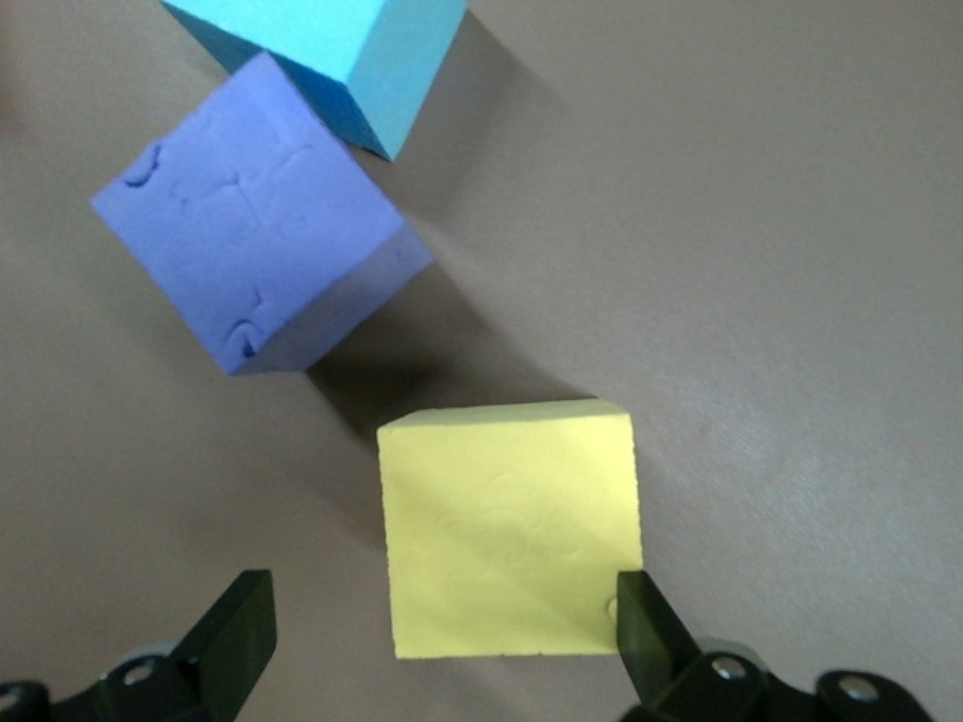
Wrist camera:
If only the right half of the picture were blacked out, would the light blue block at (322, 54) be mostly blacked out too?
no
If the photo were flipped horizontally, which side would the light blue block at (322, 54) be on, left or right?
right
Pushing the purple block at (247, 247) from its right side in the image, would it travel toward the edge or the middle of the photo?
the edge
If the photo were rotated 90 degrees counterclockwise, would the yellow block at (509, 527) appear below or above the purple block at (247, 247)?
above
